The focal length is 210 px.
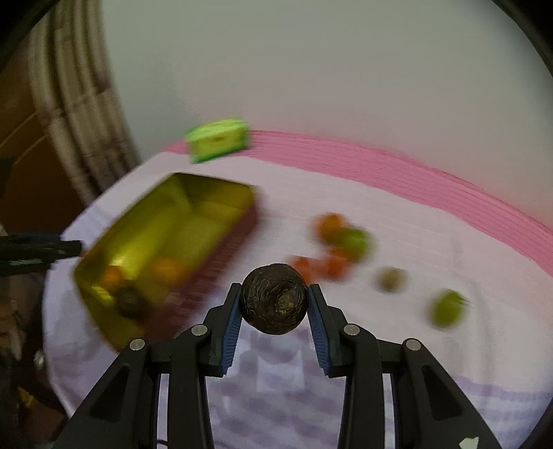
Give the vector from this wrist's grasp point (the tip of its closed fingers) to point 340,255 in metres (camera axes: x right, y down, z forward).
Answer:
(0.061, -0.018, 0.066)

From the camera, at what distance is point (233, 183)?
26.1 centimetres

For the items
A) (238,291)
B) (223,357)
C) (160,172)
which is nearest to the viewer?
(223,357)

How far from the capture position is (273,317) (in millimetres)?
100

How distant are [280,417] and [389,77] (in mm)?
513

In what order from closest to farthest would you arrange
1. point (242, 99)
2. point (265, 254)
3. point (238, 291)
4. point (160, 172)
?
point (238, 291) → point (265, 254) → point (160, 172) → point (242, 99)

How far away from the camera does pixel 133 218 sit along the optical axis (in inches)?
10.72

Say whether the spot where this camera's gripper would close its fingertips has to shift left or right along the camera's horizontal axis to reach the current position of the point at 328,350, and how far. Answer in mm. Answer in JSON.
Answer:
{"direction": "right", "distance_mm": 19}

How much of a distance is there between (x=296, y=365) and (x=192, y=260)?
0.163m

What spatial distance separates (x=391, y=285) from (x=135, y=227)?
348 mm

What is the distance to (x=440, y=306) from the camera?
14.3 cm

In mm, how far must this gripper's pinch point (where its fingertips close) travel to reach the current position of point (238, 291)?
30

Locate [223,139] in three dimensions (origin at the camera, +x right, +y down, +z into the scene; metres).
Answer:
(-0.110, -0.208, 0.413)

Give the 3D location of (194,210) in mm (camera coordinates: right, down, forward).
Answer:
(-121, -39, 304)

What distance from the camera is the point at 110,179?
893 millimetres

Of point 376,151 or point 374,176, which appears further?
point 376,151

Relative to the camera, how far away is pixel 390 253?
218 millimetres

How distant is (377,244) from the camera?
0.755ft

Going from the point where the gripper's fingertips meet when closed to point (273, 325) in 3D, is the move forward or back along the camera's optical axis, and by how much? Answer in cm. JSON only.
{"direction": "back", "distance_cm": 2.9}

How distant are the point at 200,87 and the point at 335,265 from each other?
634 millimetres

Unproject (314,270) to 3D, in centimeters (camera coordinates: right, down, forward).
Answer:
(3.9, 3.3, 20.4)

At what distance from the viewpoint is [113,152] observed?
0.848m

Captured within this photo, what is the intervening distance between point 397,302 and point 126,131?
134.5 cm

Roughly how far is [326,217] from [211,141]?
31.9 centimetres

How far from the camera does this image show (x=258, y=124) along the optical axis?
0.510 meters

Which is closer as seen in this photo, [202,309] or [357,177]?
[202,309]

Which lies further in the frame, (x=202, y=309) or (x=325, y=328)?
(x=202, y=309)
